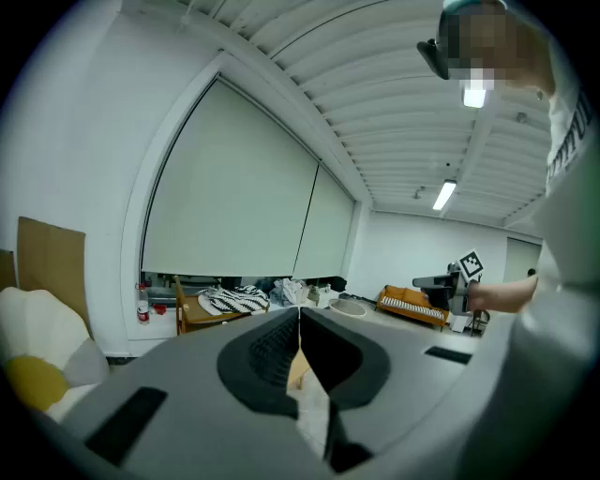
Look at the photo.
For this image, determine the depth of point (278, 292). In feet, please. Leave out the unit.
Answer: 6.1
From where this photo was taken, how far away is point (249, 257), in feet? Leave out the unit.
Answer: 4.8
How far is point (249, 257) to point (383, 262), in feet? Leave out the unit.
Answer: 12.4
Point (383, 262) — depth, in feet? Leave out the unit.
Answer: 12.3
